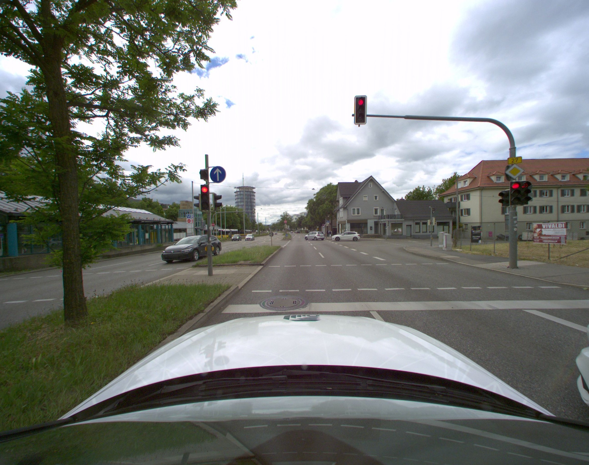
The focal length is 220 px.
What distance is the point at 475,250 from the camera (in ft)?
44.8

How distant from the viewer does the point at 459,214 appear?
39.1m

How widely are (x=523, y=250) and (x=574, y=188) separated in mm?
46445

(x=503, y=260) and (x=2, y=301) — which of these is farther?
(x=503, y=260)

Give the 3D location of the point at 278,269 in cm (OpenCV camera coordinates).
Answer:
(-81, 156, 903)

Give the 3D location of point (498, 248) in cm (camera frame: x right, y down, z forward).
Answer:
(1254, 107, 1385)

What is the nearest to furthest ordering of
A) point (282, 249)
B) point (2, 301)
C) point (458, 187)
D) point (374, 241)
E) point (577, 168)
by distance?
point (2, 301) → point (282, 249) → point (374, 241) → point (458, 187) → point (577, 168)

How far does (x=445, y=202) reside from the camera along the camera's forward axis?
48.6 meters

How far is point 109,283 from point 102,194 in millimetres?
5389

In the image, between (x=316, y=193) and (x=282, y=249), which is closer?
(x=282, y=249)

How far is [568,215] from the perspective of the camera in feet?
130

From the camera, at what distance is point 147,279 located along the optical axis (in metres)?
7.83

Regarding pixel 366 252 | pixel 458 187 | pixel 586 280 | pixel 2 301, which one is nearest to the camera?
pixel 2 301

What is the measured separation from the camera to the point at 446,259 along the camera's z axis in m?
11.1

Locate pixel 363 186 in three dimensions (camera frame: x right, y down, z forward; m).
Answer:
(12.59, -8.69, 42.93)

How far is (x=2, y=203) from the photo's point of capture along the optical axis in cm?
1217

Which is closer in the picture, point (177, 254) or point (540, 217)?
point (177, 254)

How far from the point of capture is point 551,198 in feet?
129

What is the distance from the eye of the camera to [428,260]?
11217 millimetres

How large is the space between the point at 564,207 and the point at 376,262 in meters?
52.6

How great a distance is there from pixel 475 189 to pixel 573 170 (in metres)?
19.7

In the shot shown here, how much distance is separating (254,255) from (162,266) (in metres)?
4.46

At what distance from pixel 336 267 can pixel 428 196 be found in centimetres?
5077
